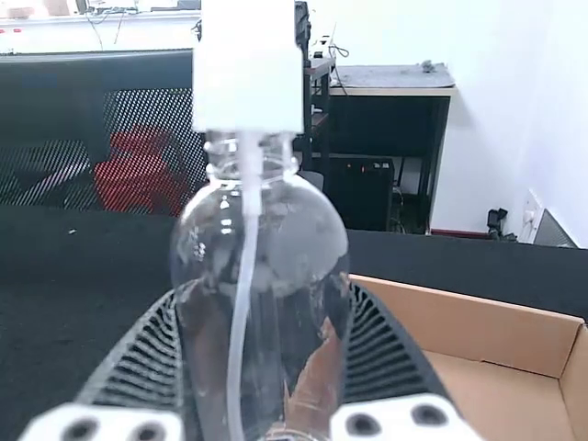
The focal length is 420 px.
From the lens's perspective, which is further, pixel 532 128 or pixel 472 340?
pixel 532 128

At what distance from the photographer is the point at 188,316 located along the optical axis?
0.102 metres

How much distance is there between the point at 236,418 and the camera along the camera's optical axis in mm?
104

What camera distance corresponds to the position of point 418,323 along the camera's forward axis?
0.287 meters

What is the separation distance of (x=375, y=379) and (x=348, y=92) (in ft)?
4.815

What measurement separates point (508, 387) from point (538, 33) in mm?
1326

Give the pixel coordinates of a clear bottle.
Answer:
(257,266)

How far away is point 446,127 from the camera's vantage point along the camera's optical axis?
1.616 meters

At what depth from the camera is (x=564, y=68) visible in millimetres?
1100

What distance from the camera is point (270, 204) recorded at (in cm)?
9.4

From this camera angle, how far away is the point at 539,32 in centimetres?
123.8

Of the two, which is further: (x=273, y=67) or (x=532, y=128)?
(x=532, y=128)

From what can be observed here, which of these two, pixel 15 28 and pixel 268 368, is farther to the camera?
pixel 15 28

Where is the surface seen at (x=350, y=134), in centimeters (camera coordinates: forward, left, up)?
(170.0, -25.0, 32.9)

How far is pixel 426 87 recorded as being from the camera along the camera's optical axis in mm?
1430

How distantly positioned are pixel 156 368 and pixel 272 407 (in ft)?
0.104

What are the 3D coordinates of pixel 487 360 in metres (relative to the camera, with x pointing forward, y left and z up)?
(0.278, -0.132, -0.097)

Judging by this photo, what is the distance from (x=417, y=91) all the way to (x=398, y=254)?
1.179 m
